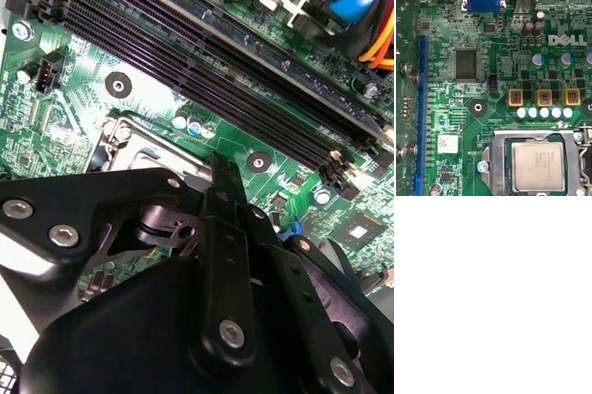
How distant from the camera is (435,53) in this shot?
0.18 meters

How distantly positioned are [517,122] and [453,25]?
0.08m

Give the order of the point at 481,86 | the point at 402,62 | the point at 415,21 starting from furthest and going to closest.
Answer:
the point at 481,86 → the point at 415,21 → the point at 402,62

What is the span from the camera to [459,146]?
0.17 meters

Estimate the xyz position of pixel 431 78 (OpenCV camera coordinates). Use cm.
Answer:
(-4.2, -1.3, 17.7)

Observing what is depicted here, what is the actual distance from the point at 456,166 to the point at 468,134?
0.84 inches

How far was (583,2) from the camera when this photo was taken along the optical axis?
0.19 metres

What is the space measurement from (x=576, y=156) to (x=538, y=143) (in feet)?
0.08

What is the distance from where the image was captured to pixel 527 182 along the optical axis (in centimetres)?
16.7

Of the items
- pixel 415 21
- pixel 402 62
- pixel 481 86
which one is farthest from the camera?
pixel 481 86

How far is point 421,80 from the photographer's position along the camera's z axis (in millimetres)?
162

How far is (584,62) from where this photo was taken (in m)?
0.18

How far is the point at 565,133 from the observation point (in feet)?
0.57

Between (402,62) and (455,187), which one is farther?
(455,187)

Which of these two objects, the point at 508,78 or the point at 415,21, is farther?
the point at 508,78

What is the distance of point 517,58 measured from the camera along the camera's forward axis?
0.18 meters

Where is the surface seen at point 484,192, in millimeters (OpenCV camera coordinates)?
(-6, 60, 170)

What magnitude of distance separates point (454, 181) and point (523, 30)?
0.11 meters

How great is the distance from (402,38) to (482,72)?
64mm

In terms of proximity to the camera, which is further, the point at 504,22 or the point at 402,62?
the point at 504,22

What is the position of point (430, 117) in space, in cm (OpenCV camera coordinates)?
(-4.2, 1.3, 17.3)

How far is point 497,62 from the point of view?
18.0 cm

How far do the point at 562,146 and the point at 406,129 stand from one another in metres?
0.10
